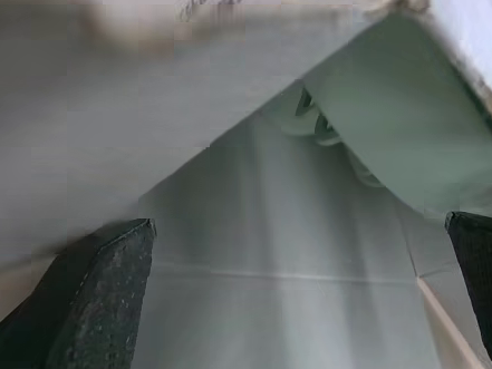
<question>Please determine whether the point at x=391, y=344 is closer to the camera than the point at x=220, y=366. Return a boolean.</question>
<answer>False</answer>
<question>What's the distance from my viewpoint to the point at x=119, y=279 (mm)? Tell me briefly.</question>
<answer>Looks like 79 millimeters.</answer>
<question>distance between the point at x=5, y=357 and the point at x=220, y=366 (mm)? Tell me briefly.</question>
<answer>Somewhere around 52 millimeters.</answer>
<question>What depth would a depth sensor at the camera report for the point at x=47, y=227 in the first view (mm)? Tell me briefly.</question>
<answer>Maybe 73 millimeters.</answer>
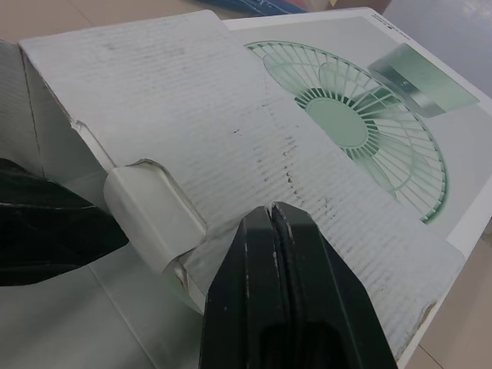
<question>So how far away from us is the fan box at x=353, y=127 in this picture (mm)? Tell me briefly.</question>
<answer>143 millimeters, roughly.</answer>
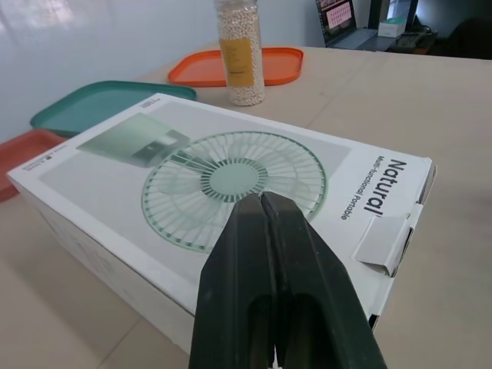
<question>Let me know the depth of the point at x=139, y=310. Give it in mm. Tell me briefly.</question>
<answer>Around 196 millimeters.</answer>
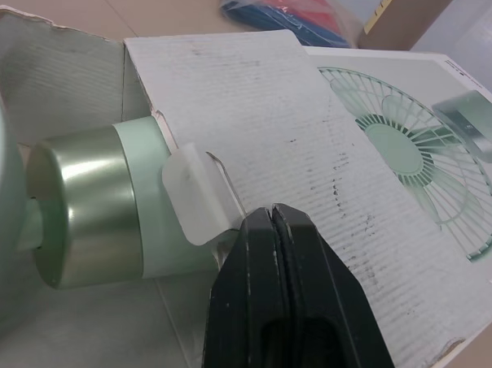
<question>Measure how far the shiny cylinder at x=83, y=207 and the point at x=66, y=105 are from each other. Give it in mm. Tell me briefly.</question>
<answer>About 57 millimeters, straight-line.</answer>
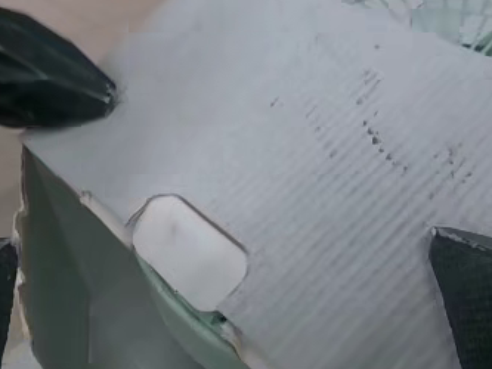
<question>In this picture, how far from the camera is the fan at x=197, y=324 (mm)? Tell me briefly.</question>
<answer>Approximately 112 millimeters.</answer>
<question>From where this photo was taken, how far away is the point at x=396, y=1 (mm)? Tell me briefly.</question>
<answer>Looks like 189 millimeters.</answer>
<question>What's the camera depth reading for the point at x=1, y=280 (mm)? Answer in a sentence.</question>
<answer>The depth is 88 millimeters.</answer>
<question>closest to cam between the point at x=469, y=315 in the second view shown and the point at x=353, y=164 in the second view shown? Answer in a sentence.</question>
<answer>The point at x=353, y=164 in the second view shown is the nearer one.</answer>
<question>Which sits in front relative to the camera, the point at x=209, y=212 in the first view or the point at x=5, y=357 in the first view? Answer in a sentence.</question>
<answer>The point at x=5, y=357 in the first view is in front.</answer>
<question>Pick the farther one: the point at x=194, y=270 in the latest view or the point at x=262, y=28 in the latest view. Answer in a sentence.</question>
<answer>It's the point at x=262, y=28 in the latest view.</answer>
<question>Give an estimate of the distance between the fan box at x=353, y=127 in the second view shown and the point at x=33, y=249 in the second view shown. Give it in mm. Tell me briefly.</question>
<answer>About 124 millimeters.</answer>
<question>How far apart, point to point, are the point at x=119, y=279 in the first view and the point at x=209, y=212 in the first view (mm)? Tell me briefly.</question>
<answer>About 39 millimeters apart.</answer>
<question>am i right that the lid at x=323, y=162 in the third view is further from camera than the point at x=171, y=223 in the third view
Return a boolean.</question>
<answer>True</answer>
